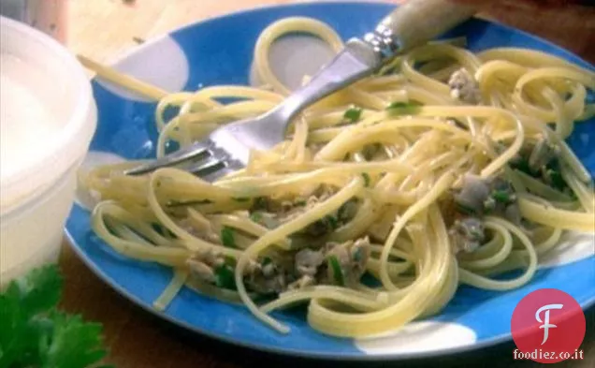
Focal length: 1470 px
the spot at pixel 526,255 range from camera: 51.4 centimeters
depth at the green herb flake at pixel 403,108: 56.8 centimeters
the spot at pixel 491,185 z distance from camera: 52.5 centimeters
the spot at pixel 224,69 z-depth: 60.2 centimeters
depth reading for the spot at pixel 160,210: 52.2 centimeters
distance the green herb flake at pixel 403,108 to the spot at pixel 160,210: 10.7 centimeters
